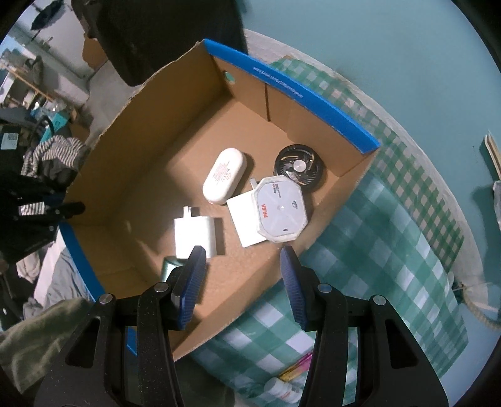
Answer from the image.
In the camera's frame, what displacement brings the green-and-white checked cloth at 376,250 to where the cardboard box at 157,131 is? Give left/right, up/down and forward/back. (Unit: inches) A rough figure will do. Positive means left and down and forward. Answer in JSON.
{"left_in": 12, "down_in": -6, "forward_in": 1}
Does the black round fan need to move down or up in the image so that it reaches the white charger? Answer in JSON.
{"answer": "down"}
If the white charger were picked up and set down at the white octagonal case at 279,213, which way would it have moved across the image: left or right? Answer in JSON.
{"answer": "right"}
